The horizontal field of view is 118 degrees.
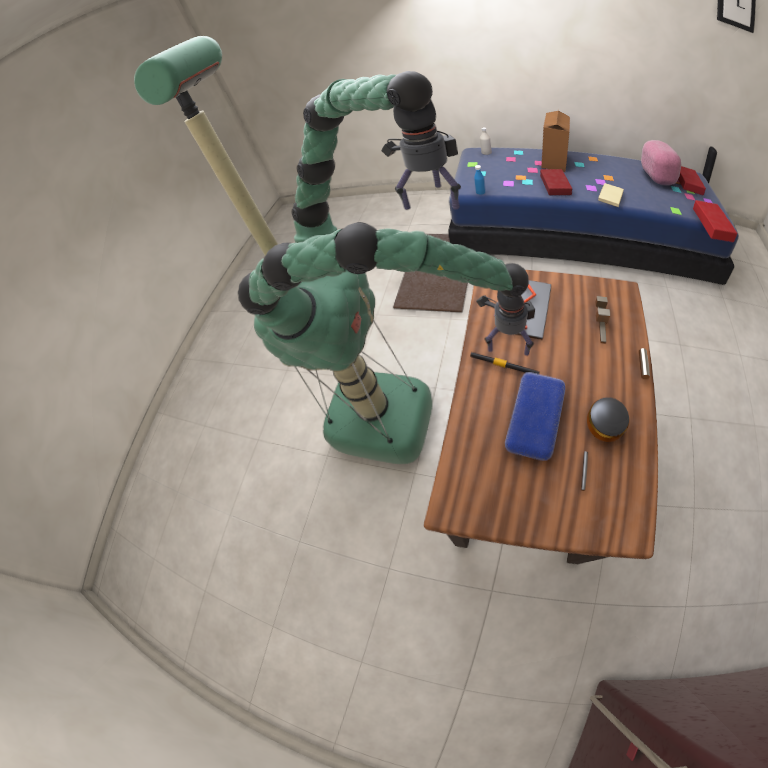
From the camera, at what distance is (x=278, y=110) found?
2.664 metres

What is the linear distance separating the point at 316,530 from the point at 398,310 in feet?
4.801

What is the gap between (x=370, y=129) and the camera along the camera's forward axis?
8.902 ft

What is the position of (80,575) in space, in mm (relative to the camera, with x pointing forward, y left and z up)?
(1827, 2228, -1406)

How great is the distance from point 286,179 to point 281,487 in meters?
3.100

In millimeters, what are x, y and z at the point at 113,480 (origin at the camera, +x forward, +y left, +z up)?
(2194, 2011, -718)

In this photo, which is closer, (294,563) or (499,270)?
(499,270)

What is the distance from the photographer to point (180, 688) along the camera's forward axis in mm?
1327

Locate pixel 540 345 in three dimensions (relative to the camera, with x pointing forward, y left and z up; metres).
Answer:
(1.142, -0.513, 0.126)

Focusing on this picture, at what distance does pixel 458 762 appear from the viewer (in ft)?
3.403

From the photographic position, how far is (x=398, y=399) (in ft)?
6.107

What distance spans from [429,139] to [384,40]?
8.354 feet

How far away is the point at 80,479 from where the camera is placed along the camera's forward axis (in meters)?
1.919

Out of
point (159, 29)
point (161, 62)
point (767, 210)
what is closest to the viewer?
point (161, 62)

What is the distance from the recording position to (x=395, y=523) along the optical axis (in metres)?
1.741

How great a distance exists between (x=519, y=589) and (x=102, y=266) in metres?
3.112

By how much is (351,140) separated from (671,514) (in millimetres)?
3629

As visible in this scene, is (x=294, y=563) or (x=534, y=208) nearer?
(x=294, y=563)

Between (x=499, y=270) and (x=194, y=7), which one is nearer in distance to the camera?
(x=499, y=270)

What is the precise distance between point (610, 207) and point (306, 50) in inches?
102.02

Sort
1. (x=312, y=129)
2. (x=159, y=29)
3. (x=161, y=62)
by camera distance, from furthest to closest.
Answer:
(x=159, y=29)
(x=312, y=129)
(x=161, y=62)

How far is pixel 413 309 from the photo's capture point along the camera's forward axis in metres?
2.384

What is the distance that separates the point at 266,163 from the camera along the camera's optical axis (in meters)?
3.248
